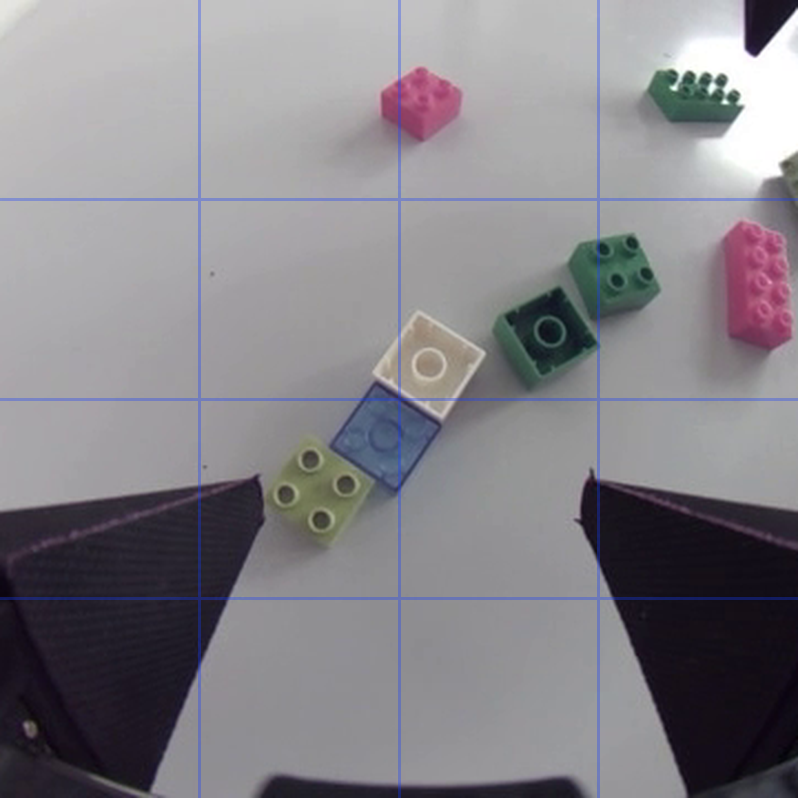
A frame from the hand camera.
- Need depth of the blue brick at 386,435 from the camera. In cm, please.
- 18.5 cm
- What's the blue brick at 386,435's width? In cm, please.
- 3.1 cm
